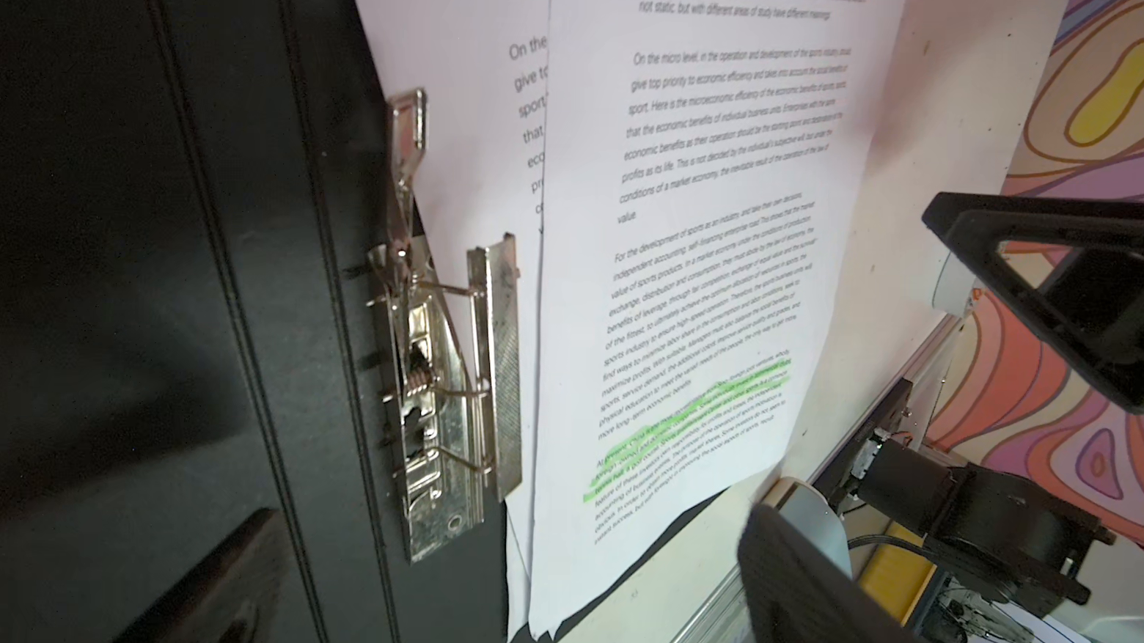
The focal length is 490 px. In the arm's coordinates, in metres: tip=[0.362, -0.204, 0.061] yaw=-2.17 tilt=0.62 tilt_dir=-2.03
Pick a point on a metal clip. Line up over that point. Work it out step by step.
Metal clip: pixel (454, 413)
Going straight down, the gripper lands at: (399, 415)
Error right in the image ≈ 0.017 m
Error up in the image ≈ -0.008 m
Image right, in the arm's axes = (cos(yaw), sin(yaw)) = (cos(-2.17), sin(-2.17)) = (-0.564, -0.826)
Image up, in the arm's axes = (-sin(yaw), cos(yaw)) = (0.826, -0.564)
Move = error right × image right + error up × image up = 0.017 × (-0.564, -0.826) + (-0.008) × (0.826, -0.564) = (-0.016, -0.010) m
Goal = tip + move = (0.362, -0.204) + (-0.016, -0.010) = (0.346, -0.214) m
Distance to move = √((-0.016)² + (-0.010)²) = 0.019 m
Lined up to begin with (within 0.02 m)? 0.019 < 0.02, so yes
